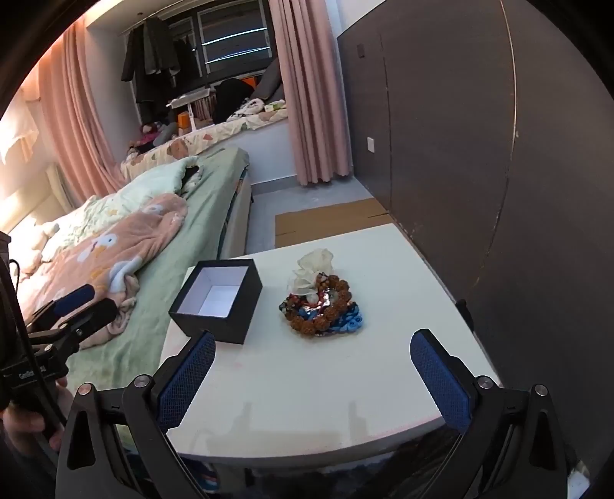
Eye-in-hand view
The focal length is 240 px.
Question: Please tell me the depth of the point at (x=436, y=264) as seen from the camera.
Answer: About 894 millimetres.

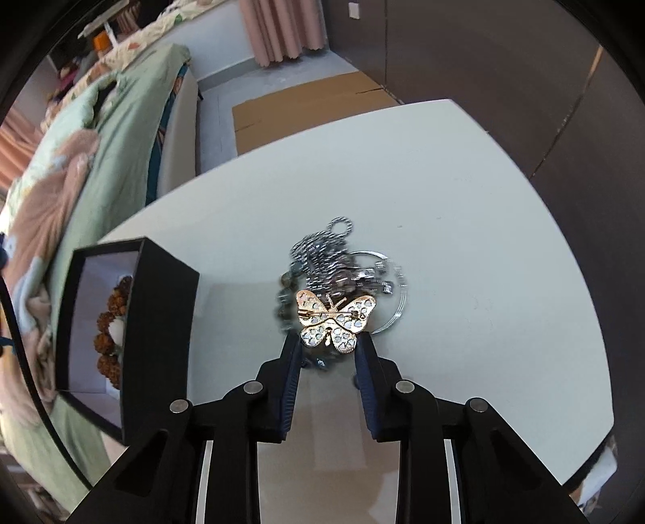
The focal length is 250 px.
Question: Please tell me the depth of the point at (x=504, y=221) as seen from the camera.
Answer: About 142 millimetres.

